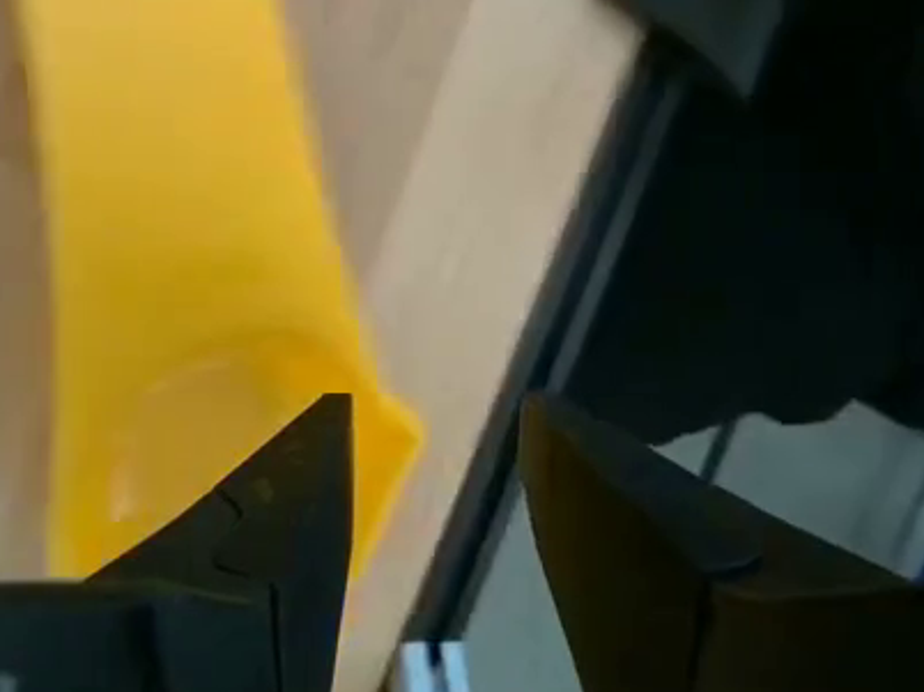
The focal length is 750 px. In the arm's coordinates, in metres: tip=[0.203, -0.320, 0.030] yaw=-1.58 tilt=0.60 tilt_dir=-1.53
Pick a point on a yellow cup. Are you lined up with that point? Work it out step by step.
Yellow cup: at (203, 304)
Going straight down, the gripper lands at: (323, 359)
Offset right in the image ~ -0.021 m
Offset up in the image ~ 0.014 m
Image right, in the arm's axes = (cos(yaw), sin(yaw)) = (cos(-1.58), sin(-1.58)) = (-0.009, -1.000)
Image up, in the arm's axes = (-sin(yaw), cos(yaw)) = (1.000, -0.009)
Move = offset right * image right + offset up * image up = -0.021 * (-0.009, -1.000) + 0.014 * (1.000, -0.009) = (0.014, 0.021) m
Goal = tip + move = (0.203, -0.320) + (0.014, 0.021) = (0.217, -0.299) m
Distance to move = sqrt(0.014**2 + 0.021**2) = 0.025 m
Lined up (within 0.02 m)? 0.025 >= 0.02, so no
